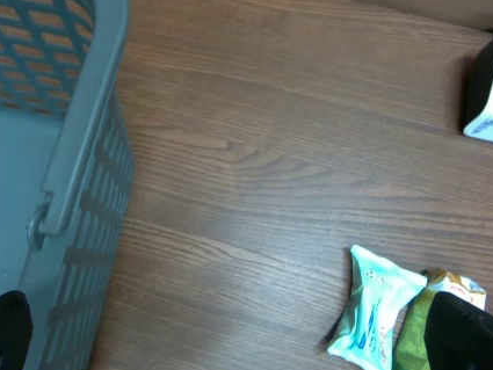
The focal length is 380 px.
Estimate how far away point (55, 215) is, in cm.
17.0
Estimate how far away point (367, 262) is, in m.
0.423
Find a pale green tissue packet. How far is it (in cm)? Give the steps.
Position in the image: (386, 284)
Edges: (354, 362), (390, 261)
Apparent size = √((390 - 354)² + (362 - 261)²) = 107 px
Physical size ≈ 11.7 cm
Depth = focal length × physical size / apparent size = 380 × 11.7 / 107 = 41.6 cm
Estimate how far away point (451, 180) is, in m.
0.468
